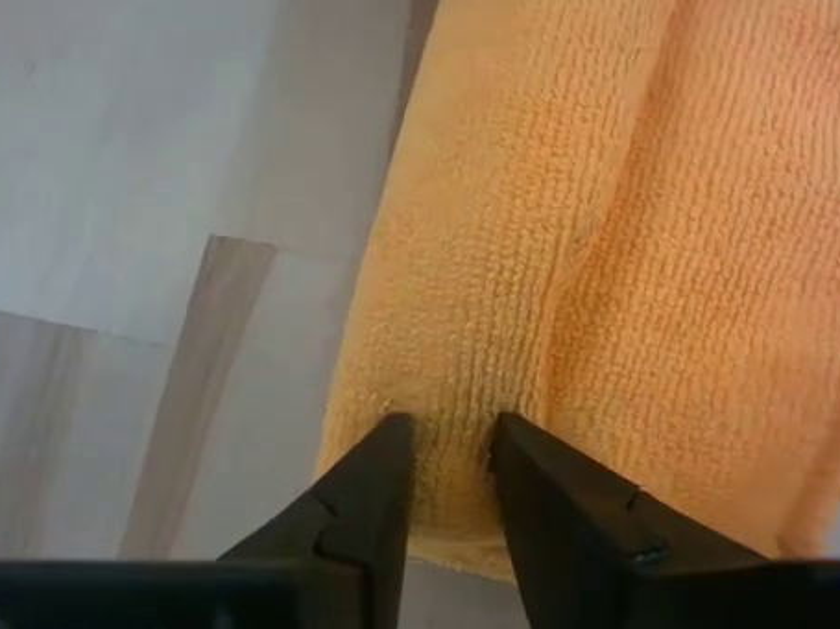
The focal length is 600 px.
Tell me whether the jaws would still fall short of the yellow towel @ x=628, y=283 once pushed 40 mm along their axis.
no
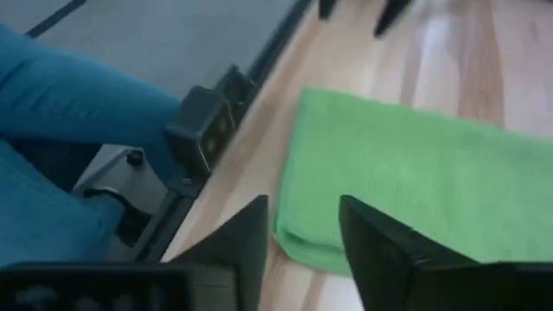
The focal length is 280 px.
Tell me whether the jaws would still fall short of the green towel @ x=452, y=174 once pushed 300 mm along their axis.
no
